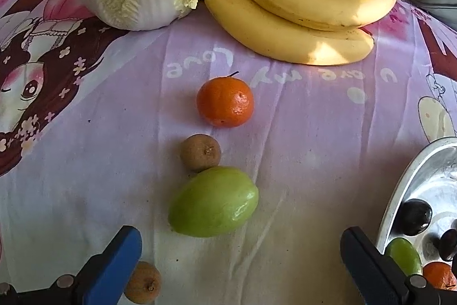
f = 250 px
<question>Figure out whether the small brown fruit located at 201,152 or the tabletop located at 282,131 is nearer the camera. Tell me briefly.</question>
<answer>Should be the small brown fruit.</answer>
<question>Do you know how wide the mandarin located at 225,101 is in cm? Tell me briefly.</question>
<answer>Looks like 3.7 cm.</answer>
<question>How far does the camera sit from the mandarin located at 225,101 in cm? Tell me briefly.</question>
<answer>That's 15.2 cm.</answer>
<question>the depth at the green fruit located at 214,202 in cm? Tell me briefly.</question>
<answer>It's roughly 13.2 cm from the lens.</answer>
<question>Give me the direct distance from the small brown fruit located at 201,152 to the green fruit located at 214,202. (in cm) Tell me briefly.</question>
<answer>roughly 3.3 cm</answer>
